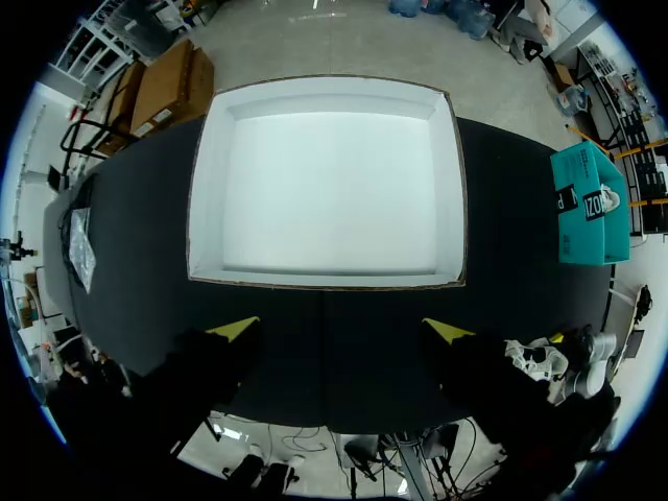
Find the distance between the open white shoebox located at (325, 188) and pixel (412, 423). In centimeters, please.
About 53.5 cm apart.
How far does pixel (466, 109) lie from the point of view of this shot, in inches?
About 42.2 in from the camera.
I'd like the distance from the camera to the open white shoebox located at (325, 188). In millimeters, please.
It's 348 mm away.
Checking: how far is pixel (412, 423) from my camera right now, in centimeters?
It's roughly 36.1 cm from the lens.
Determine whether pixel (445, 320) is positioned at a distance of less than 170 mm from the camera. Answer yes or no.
no
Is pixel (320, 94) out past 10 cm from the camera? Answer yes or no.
yes
